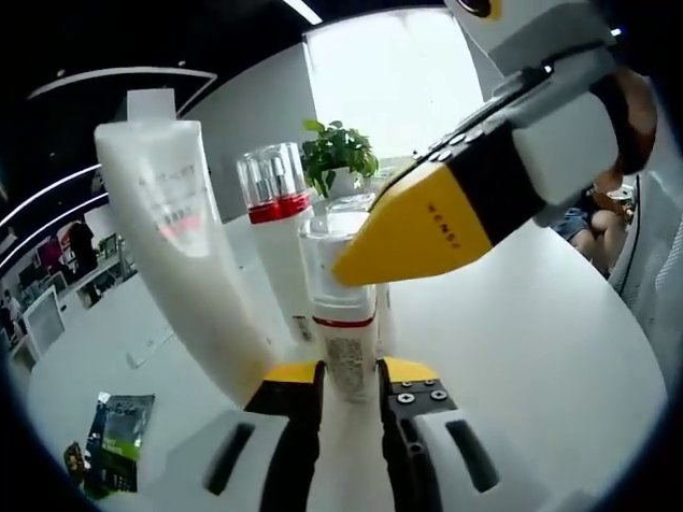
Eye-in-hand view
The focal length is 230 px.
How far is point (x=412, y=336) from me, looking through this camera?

0.18 m

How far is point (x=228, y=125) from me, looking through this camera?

2.44 m

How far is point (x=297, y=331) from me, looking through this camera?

0.18 m

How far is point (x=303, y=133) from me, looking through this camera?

2.25 m

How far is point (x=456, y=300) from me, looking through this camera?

0.21 m

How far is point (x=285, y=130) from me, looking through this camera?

2.29 m

